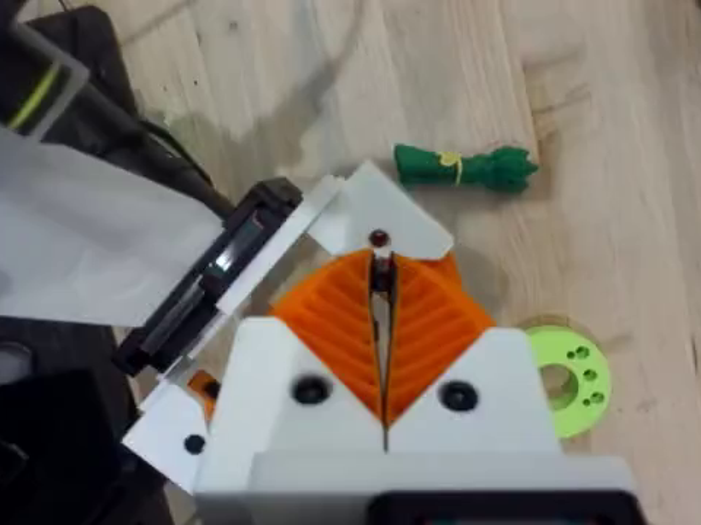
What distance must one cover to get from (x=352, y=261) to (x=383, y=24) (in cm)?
27.3

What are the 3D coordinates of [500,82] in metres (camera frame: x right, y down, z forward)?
(0.112, -0.134, 0.391)

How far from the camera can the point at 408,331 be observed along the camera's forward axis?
0.17 meters

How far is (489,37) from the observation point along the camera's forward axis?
386 millimetres

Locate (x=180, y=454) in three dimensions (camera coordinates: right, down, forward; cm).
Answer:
(-8.0, 9.1, 25.8)

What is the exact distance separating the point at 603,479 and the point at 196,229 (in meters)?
0.17

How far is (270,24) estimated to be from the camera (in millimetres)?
398

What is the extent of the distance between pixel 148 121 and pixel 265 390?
0.30 metres

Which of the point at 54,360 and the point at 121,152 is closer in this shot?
the point at 121,152

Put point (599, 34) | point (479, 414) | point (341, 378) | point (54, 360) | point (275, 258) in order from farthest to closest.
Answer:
point (54, 360)
point (599, 34)
point (275, 258)
point (341, 378)
point (479, 414)

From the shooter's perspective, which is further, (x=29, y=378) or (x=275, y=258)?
(x=29, y=378)

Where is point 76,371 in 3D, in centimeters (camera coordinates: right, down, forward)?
(-72.1, 28.7, 144.7)

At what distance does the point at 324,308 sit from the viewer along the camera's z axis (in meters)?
0.17

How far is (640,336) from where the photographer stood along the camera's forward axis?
0.42 m

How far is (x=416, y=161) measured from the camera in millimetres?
391

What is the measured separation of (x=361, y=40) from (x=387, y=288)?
273 millimetres

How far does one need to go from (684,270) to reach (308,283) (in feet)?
1.16

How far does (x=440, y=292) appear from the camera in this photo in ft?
0.57

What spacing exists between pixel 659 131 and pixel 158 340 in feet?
1.22

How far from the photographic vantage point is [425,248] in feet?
0.76

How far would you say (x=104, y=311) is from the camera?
0.672 ft

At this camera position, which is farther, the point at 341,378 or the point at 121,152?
the point at 121,152

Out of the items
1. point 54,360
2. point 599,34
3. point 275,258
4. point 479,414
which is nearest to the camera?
point 479,414
